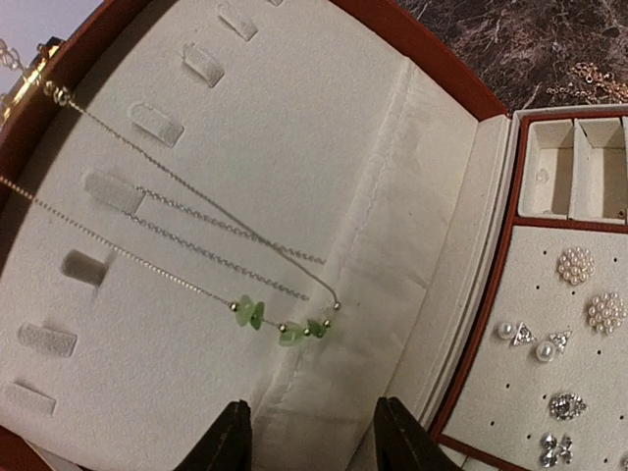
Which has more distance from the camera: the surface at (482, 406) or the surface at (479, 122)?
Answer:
the surface at (479, 122)
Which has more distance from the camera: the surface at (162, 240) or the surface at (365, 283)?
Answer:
the surface at (365, 283)
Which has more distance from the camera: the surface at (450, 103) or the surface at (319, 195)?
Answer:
the surface at (450, 103)
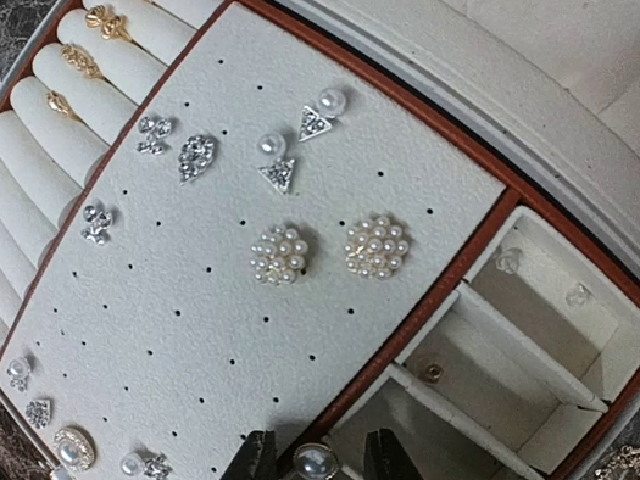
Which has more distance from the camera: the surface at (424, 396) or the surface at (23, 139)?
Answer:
the surface at (23, 139)
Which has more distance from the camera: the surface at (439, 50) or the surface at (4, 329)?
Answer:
the surface at (4, 329)
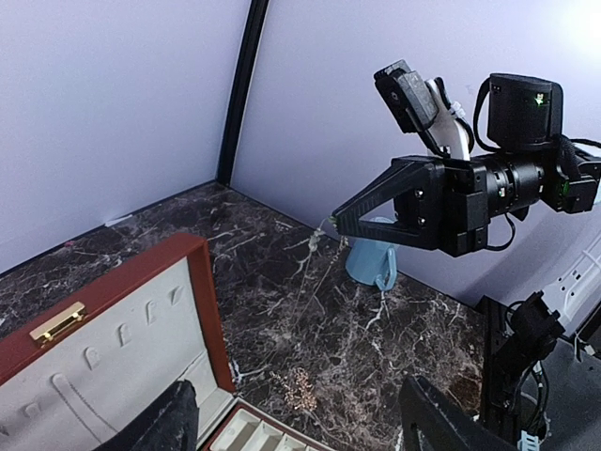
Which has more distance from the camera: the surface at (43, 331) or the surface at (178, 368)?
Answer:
the surface at (178, 368)
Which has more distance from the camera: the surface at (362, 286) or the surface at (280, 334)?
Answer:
the surface at (362, 286)
